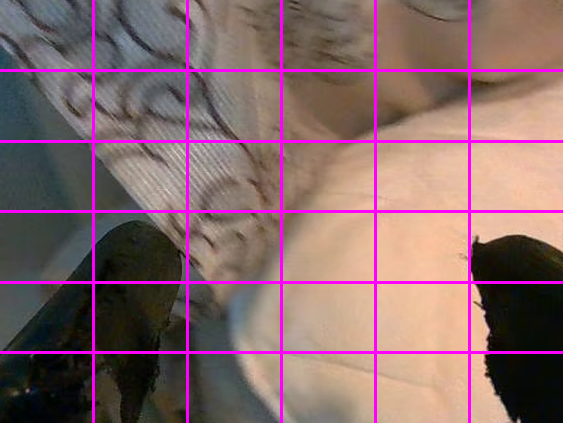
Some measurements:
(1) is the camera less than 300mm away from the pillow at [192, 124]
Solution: yes
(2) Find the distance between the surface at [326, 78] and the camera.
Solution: around 301mm
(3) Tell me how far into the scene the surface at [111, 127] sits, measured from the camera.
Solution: around 191mm
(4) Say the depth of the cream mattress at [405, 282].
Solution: around 285mm
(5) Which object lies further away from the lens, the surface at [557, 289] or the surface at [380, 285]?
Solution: the surface at [380, 285]
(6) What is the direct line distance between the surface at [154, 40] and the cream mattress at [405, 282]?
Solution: around 199mm
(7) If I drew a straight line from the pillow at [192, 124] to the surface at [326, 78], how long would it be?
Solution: around 127mm
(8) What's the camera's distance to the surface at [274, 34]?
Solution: around 251mm
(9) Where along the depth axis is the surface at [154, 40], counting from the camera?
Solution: around 186mm
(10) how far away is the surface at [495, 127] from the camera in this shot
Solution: around 376mm
